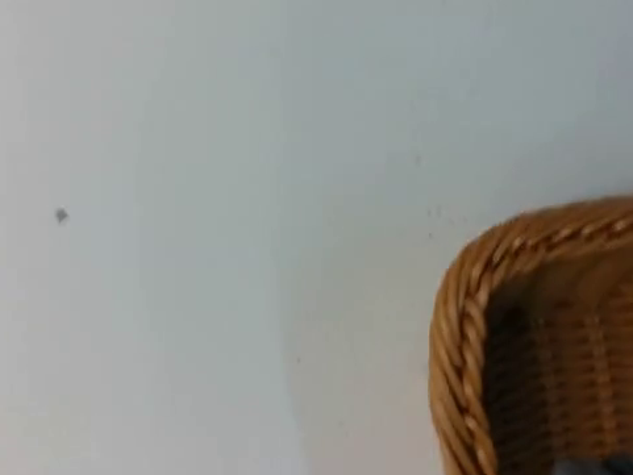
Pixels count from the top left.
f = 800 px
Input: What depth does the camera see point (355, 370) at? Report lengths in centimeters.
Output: 28.3 centimeters
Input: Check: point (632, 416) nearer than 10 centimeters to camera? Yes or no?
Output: no
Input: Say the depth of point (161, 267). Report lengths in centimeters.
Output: 27.2 centimeters
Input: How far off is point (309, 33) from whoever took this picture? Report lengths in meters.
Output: 0.287 meters
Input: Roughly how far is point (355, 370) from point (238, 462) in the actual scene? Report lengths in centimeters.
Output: 5.2 centimeters
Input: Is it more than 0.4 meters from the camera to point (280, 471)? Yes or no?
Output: no
